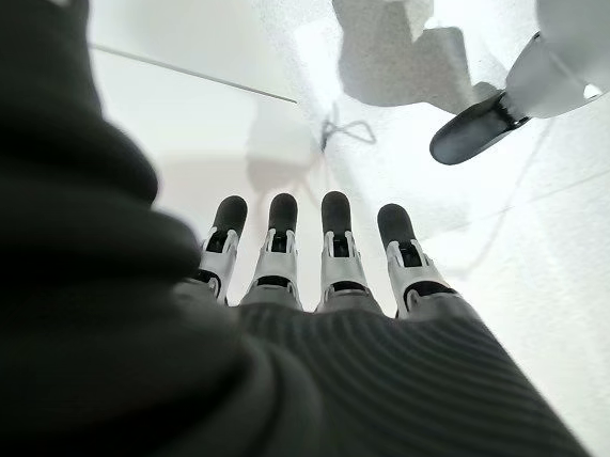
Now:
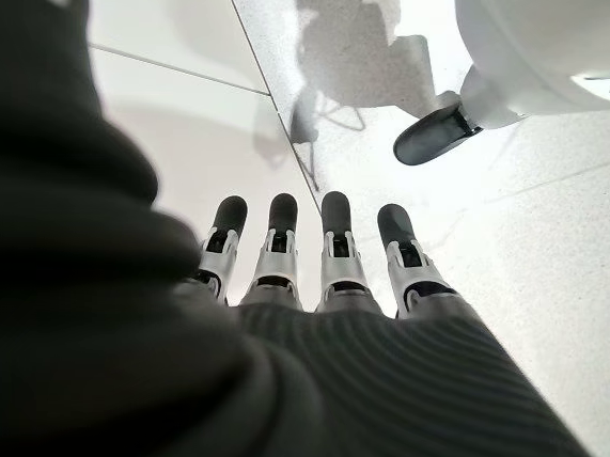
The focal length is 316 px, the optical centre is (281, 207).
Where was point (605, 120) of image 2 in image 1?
out of view
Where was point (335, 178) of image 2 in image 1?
[368, 182]
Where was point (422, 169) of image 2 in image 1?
[461, 168]
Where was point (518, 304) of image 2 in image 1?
[579, 307]
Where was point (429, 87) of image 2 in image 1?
[464, 81]
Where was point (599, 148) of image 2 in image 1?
out of view
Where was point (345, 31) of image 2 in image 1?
[370, 31]
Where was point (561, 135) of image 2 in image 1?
out of view
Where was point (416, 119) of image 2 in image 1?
[452, 115]
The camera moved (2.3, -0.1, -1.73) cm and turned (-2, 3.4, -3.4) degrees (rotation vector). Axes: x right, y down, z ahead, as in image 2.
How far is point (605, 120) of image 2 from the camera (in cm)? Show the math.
Match in image 1: out of view, so can't triangulate
Depth: about 44.8 cm
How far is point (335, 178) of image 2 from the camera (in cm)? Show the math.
Match in image 1: (368, 182)
Lens distortion: small
Without the rotation = (368, 182) rotated by (2, -3.4, 3.4) degrees = (350, 176)
Parallax in x = 350 - 335 = 15 px
Pixels from centre = 350 - 281 = 69 px
Depth = (focal length * move right - pixels from centre * move ahead) / parallax = (316 * 2.3 - 69 * (-1.73)) / 15 = (726.8 - (-119.37)) / 15 = 846.17 / 15 = 56.4 cm
